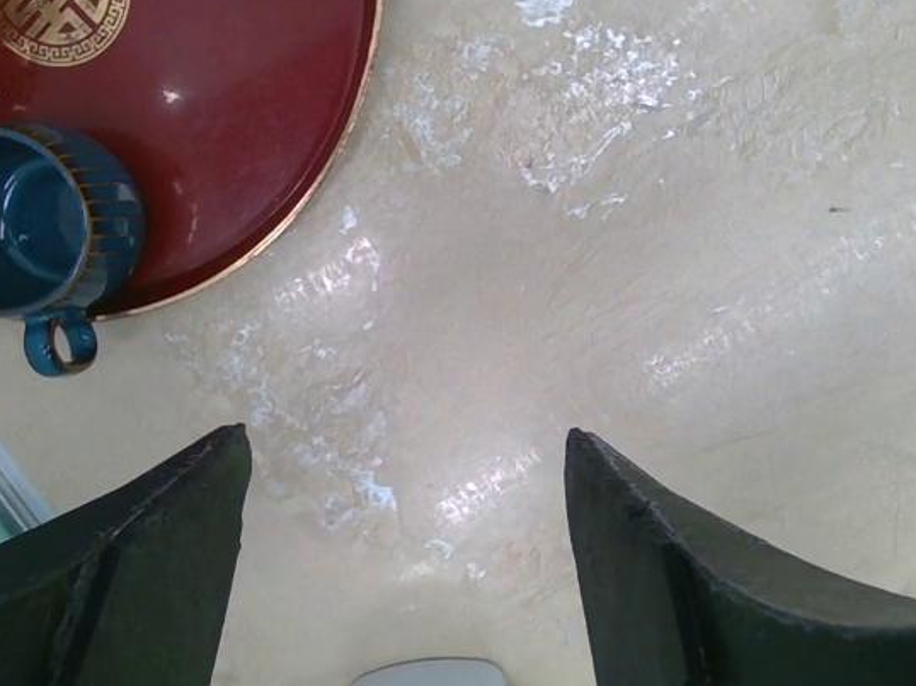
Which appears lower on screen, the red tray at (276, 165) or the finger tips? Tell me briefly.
In the frame, the finger tips appear lower than the red tray at (276, 165).
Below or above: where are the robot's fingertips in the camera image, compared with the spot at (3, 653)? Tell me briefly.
In the camera image, the robot's fingertips are above the spot at (3, 653).
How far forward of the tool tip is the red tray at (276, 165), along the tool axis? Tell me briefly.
20.0 cm from the fingertips.
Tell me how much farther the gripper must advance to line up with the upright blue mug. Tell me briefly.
17.5 cm in the pointing direction.
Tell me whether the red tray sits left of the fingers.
yep
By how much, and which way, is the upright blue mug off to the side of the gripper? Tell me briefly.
About 19.3 cm to the left, I think.
